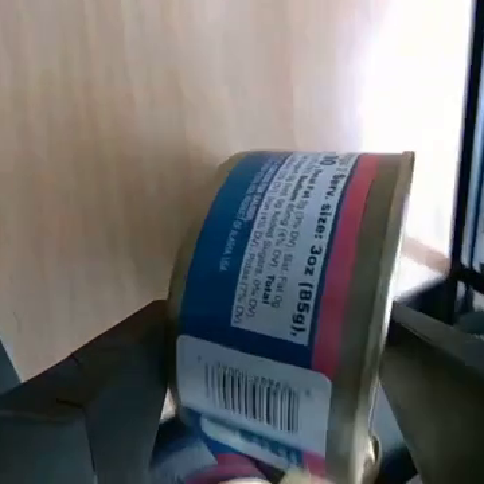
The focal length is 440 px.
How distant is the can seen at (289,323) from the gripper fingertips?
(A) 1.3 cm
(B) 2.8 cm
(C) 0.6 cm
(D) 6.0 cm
B
